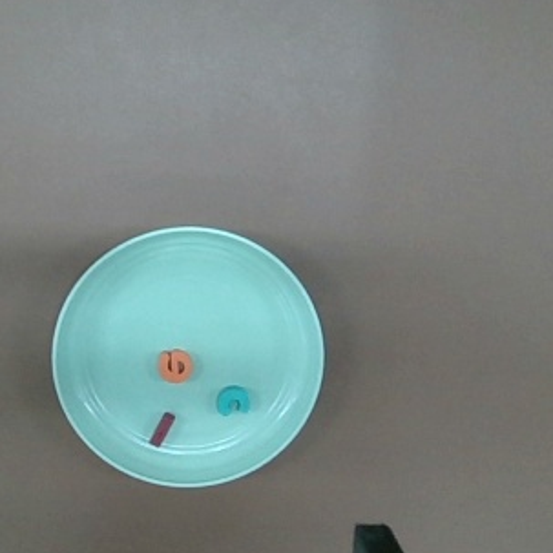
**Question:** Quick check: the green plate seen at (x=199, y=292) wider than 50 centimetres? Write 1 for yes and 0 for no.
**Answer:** 0

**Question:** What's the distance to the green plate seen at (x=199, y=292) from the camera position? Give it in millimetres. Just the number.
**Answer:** 526

